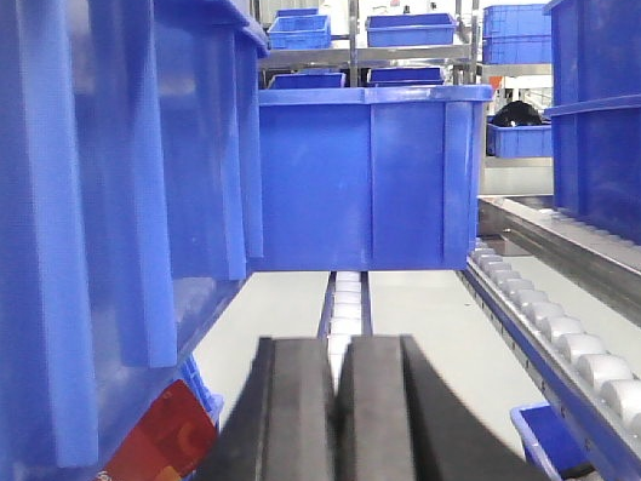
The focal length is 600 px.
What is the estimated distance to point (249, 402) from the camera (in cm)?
9.2

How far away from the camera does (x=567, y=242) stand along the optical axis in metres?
0.640

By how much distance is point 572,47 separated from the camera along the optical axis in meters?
0.708

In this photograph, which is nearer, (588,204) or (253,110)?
(253,110)

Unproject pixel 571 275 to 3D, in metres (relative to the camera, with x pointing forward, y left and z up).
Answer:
(0.725, -0.305, -0.043)

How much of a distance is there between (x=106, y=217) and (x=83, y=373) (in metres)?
0.059

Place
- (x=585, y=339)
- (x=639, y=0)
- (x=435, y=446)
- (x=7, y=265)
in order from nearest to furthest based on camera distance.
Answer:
(x=435, y=446), (x=7, y=265), (x=585, y=339), (x=639, y=0)

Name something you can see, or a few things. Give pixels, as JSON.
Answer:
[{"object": "red label", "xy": [142, 446]}]

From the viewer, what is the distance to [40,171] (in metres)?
0.164

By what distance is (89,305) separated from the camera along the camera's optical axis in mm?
182

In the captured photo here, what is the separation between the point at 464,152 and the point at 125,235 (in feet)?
1.292

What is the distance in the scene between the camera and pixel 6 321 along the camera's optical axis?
0.167 m

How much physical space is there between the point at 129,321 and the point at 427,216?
38.3 centimetres

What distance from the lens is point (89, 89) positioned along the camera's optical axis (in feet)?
0.640

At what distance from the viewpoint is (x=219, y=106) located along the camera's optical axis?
35.9 cm

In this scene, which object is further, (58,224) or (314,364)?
(58,224)

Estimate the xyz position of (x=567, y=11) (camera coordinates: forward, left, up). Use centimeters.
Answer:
(72.3, -30.5, 28.3)
